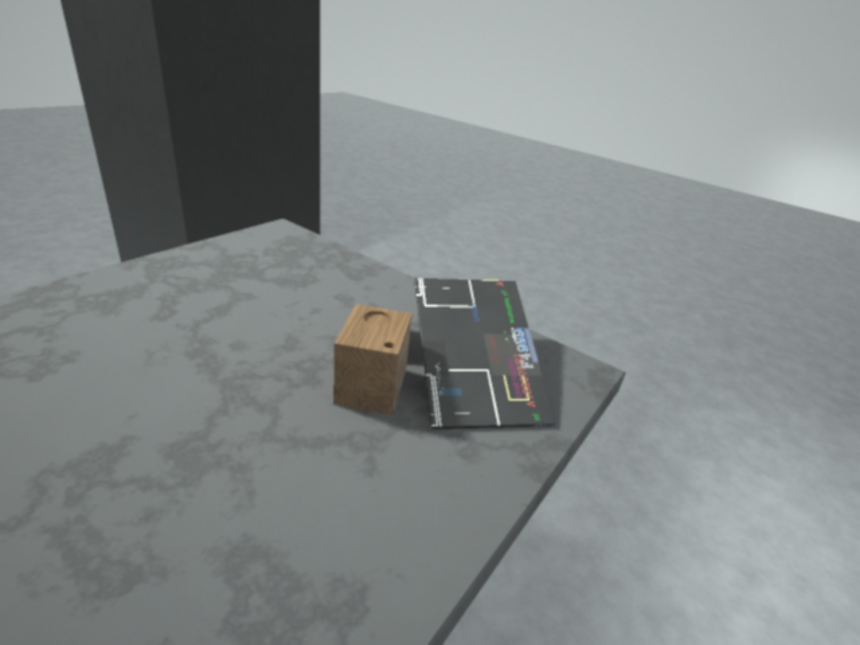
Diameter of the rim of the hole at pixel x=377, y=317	25mm
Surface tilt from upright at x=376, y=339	89 deg
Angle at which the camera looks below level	32 deg
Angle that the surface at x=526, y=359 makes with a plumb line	70 deg
